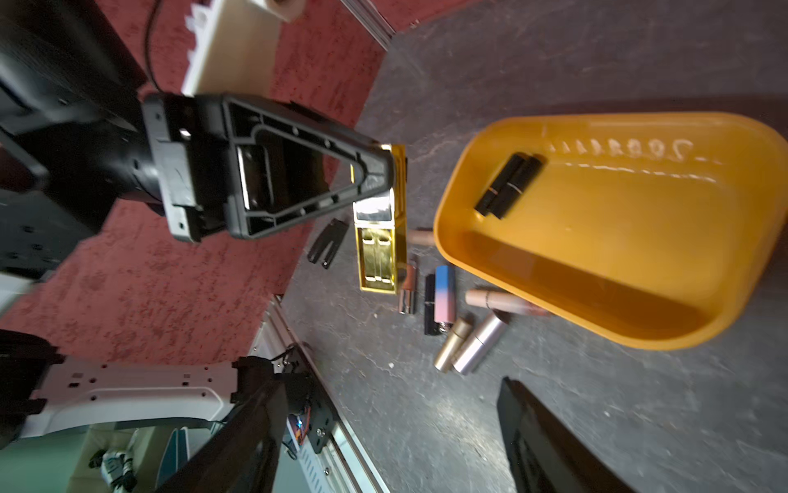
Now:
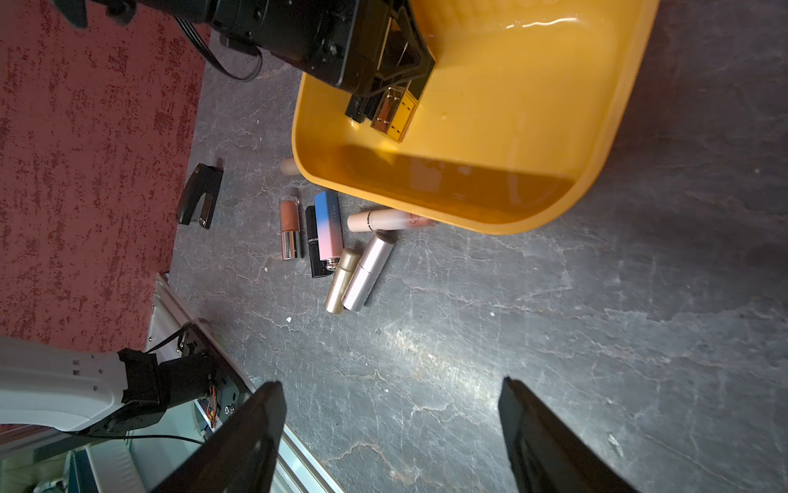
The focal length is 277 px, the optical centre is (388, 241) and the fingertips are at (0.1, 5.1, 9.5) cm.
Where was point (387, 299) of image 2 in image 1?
[494, 371]
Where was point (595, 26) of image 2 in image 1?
[729, 189]
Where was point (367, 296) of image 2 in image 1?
[476, 364]
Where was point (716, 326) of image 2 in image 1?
out of view
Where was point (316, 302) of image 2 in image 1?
[420, 357]
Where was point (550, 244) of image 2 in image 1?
[674, 362]
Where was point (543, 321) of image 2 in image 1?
[664, 435]
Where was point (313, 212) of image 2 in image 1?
[433, 279]
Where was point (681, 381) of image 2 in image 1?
out of view
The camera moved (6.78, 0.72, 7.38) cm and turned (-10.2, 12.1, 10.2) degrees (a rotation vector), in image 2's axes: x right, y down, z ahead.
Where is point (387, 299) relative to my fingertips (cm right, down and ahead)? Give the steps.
Same point in image 1: (494, 371)
Lens distortion: small
Without the rotation = (494, 371) rotated by (10.2, -12.1, -10.2) degrees = (442, 296)
Shift in x = 442 - 387 = 55 px
Pixels from centre = 442 - 388 = 54 px
Depth = (focal length * move right - pixels from centre * move ahead) / shift = (277 * 6.78 - 54 * 7.38) / 55 = (1878.06 - 398.52) / 55 = 1479.54 / 55 = 26.9 cm
Right of the camera ≈ -0.1 cm
Down from the camera ≈ 5.3 cm
Offset = (right, down, depth) - fingertips = (-0.1, 5.3, 26.9) - (0.1, 5.1, 9.5) = (-0.2, 0.2, 17.4) cm
Between the fingers? no
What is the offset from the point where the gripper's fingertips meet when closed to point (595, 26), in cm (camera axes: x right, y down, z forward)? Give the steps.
Same point in image 1: (729, 189)
Lens distortion: small, but non-square pixels can throw off triangulation
Depth ≈ 18.1 cm
Right of the camera ≈ 13.6 cm
Down from the camera ≈ -13.1 cm
Offset = (right, down, depth) - fingertips = (13.6, -13.1, 18.1) - (0.1, 5.1, 9.5) = (13.5, -18.2, 8.6) cm
Between the fingers? no
